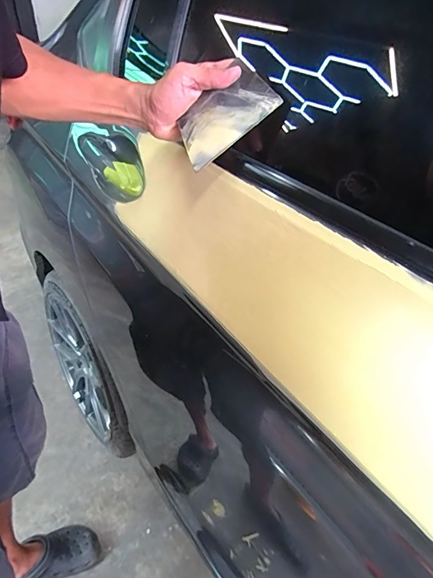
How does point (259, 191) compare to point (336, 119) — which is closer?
point (259, 191)

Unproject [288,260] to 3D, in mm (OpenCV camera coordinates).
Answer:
(71, -28, 365)

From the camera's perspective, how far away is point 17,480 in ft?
2.407

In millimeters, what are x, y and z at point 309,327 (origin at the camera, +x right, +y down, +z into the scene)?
(87, 36, 347)

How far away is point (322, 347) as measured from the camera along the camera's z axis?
0.339 meters

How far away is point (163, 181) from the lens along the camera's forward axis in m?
0.527

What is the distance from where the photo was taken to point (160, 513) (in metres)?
1.064

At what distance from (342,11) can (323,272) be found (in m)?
1.930

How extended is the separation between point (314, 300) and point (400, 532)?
204 millimetres

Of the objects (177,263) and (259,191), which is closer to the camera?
(259,191)

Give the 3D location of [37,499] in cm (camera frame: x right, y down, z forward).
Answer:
(-53.0, 62.5, 110.1)

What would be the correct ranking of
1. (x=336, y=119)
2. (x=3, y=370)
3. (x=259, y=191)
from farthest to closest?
(x=336, y=119)
(x=3, y=370)
(x=259, y=191)

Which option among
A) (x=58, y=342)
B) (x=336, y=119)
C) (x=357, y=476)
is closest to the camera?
(x=357, y=476)

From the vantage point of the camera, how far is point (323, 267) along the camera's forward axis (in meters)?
0.341

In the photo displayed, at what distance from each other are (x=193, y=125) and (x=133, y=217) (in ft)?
0.573

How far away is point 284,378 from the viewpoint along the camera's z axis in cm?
37.1

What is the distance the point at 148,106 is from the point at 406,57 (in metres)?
1.270

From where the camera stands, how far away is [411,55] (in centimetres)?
128.8

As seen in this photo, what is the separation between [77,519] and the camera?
1049 mm

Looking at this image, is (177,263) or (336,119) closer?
(177,263)

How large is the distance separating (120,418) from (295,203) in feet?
2.436

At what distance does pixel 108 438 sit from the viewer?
3.528 feet

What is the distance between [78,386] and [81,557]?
0.488 meters
